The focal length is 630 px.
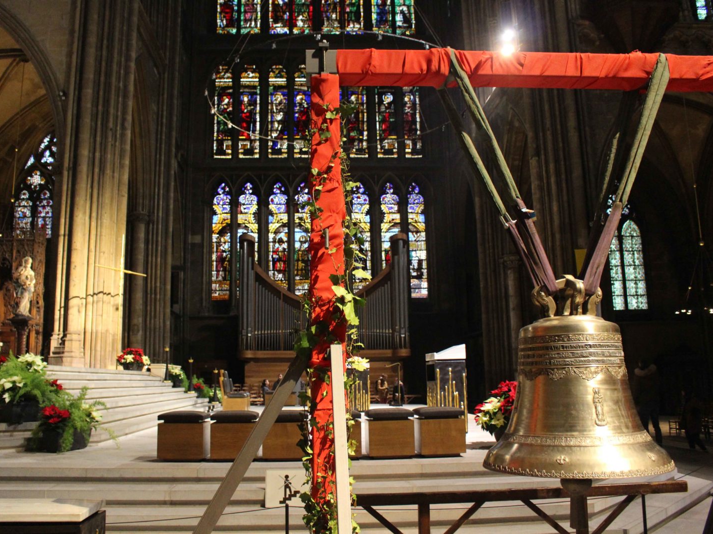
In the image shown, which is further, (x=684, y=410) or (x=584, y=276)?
(x=684, y=410)

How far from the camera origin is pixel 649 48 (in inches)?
454

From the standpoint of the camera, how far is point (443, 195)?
22.3 m

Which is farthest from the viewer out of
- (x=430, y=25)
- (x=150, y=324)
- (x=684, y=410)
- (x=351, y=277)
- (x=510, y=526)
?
(x=430, y=25)

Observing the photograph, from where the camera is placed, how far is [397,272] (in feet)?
58.9

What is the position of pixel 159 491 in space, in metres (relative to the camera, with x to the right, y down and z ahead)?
(-1.55, 1.77, 4.91)

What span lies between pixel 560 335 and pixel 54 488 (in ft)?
14.2

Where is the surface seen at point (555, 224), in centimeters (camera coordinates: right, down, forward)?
(368, -79, 1173)

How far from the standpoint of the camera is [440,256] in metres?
22.1

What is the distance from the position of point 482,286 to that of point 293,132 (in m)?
9.92

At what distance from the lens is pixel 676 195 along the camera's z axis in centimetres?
1734

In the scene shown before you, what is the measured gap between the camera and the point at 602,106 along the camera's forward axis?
12.0 meters

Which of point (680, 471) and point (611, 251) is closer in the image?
point (680, 471)

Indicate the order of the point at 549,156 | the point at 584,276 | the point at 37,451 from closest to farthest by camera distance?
the point at 584,276 < the point at 37,451 < the point at 549,156

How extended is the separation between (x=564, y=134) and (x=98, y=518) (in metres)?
11.4

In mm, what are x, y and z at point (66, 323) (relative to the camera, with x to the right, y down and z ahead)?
(-5277, 1029, 11340)

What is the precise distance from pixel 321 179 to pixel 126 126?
11.9m

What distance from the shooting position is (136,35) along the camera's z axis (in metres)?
13.6

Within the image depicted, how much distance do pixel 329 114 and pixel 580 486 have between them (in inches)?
67.8

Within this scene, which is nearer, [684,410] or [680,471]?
[680,471]

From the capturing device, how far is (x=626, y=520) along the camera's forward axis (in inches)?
187

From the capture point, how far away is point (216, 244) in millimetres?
21982

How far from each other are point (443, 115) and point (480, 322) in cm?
806
